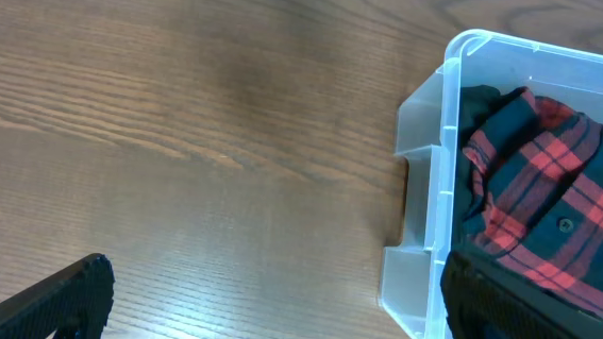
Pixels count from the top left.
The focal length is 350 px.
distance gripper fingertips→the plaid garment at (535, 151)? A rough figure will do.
31 centimeters

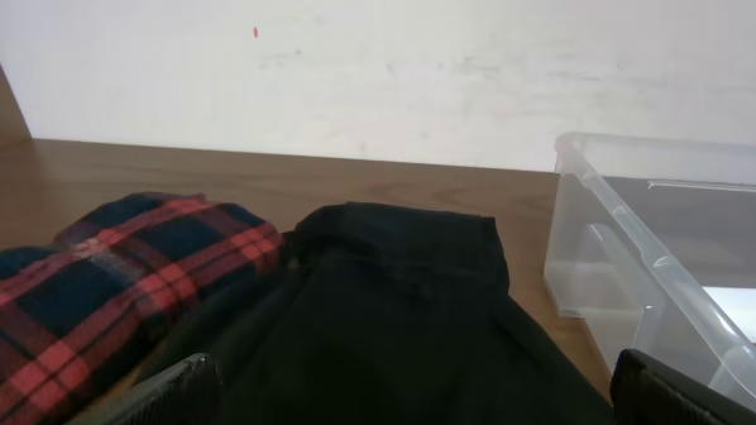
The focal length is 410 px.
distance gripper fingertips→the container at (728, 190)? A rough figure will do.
42 centimeters

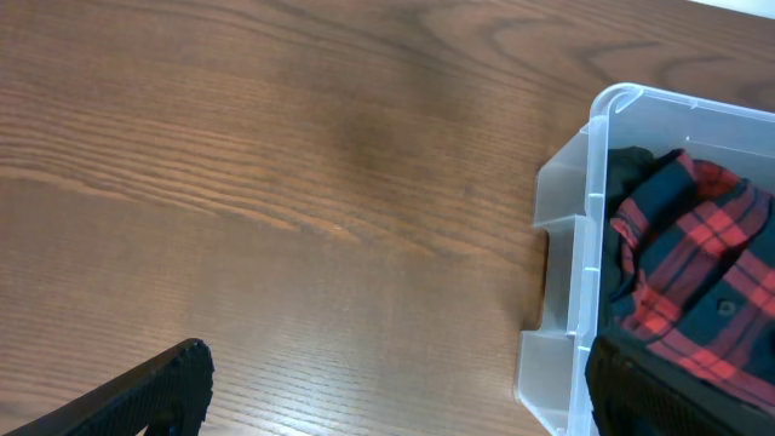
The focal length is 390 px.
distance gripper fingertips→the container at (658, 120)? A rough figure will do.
30 centimeters

